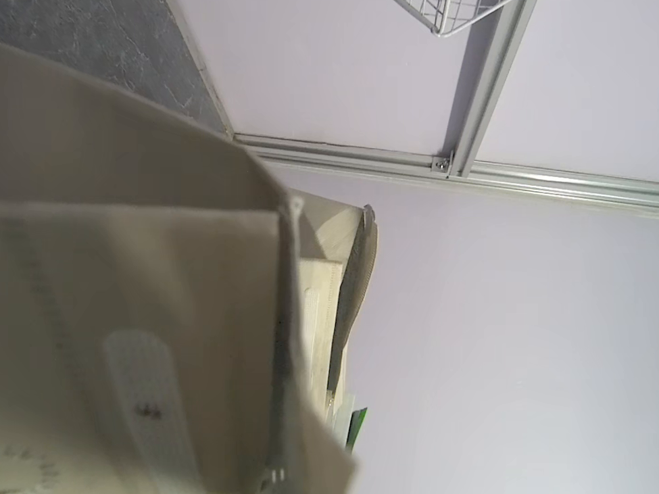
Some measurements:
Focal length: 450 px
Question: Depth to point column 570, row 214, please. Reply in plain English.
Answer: It's 77.7 cm away.

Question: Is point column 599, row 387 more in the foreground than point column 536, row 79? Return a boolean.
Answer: False

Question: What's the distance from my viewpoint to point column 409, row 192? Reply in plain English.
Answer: Approximately 80.6 cm.

